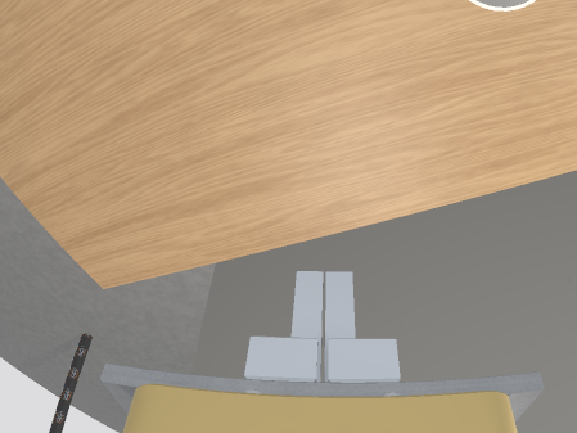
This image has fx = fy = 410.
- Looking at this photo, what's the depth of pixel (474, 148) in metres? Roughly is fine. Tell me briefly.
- Somewhere near 0.43 metres.
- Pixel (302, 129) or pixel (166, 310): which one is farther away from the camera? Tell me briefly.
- It's pixel (166, 310).
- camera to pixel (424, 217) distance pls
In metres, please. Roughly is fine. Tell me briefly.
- Looks like 0.91 metres.
